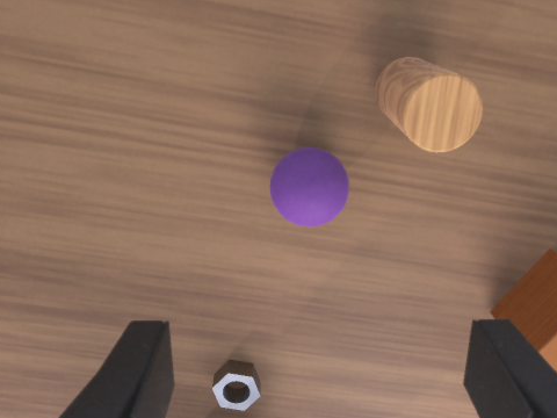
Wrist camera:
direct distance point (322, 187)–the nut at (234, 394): 15.7 cm
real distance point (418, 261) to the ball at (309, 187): 9.7 cm
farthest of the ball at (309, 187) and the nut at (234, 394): The nut
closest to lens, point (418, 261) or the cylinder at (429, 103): The cylinder at (429, 103)
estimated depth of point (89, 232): 30.3 cm
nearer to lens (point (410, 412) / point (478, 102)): Point (478, 102)
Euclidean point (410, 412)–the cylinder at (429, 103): 22.3 cm
